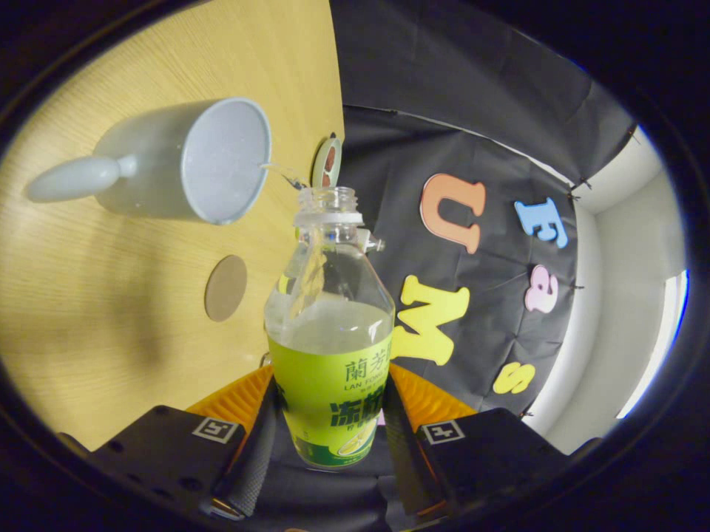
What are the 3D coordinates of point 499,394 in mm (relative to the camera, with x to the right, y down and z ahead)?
(674, 654, 762)

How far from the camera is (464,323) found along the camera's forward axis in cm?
78.5

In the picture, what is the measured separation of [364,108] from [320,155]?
0.496 meters

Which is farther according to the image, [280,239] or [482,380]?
[482,380]

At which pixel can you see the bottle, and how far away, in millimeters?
(328,325), 93 millimeters

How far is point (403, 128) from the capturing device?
2.712 ft

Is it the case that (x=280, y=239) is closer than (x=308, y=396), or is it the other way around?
(x=308, y=396)

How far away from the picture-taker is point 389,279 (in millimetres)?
774

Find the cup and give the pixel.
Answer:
(187, 162)

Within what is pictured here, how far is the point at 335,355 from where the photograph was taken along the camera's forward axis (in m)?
0.089

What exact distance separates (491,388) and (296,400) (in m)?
1.053

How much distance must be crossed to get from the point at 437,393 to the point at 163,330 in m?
0.285

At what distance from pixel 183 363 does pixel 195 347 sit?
3.8 cm

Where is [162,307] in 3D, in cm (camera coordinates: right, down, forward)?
(-21.4, 5.3, 19.8)

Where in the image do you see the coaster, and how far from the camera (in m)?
(226,287), 0.348 m

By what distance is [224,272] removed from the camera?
0.331 metres

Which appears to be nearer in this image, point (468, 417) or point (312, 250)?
point (468, 417)

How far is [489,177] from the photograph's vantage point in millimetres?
855

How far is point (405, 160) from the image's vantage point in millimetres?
813

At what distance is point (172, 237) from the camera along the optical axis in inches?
7.79

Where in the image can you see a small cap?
(326,160)

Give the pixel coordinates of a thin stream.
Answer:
[285, 171]
